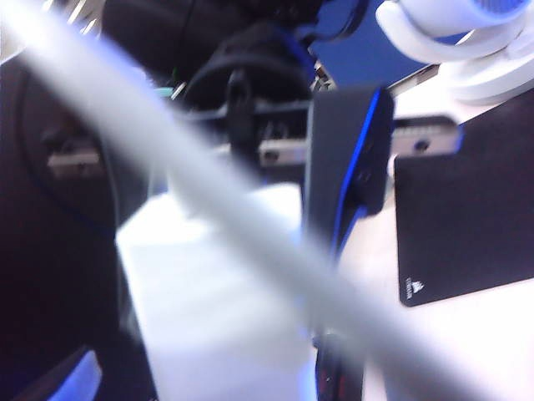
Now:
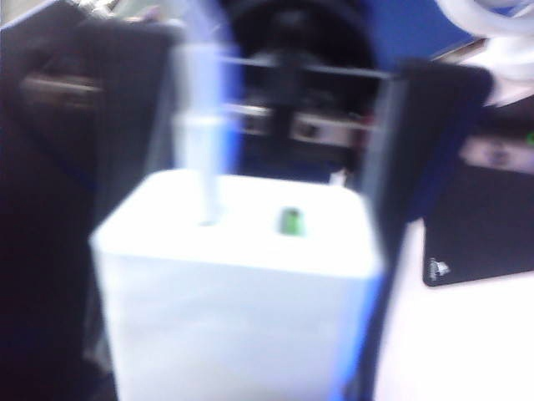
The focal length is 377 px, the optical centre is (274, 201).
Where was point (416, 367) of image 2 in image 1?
hidden
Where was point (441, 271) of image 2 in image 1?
[415, 290]
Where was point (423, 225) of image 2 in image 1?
[394, 245]
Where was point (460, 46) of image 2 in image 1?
[412, 72]
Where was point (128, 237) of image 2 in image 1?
on the gripper
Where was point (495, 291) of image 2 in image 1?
[467, 306]
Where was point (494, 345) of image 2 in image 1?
[472, 360]
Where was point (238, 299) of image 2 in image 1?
moved
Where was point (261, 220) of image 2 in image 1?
moved
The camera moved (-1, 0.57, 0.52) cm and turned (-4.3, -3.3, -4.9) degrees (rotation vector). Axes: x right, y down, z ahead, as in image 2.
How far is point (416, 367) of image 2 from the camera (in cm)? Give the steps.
Same point in image 1: hidden, so can't triangulate
Depth by eye: about 40.8 cm
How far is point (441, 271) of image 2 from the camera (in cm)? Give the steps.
Same point in image 1: (415, 290)
Lens distortion: small
Without the rotation = (415, 290) rotated by (4.3, 3.3, 4.9) degrees = (431, 275)
Shift in x = 431 - 441 = -10 px
Pixels from centre = 431 - 274 = 157 px
Depth = (focal length * move right - pixels from centre * move ahead) / shift = (377 * (-1) - 157 * 0.52) / (-10) = (-377 - 81.64) / (-10) = -458.64 / (-10) = 45.9 cm
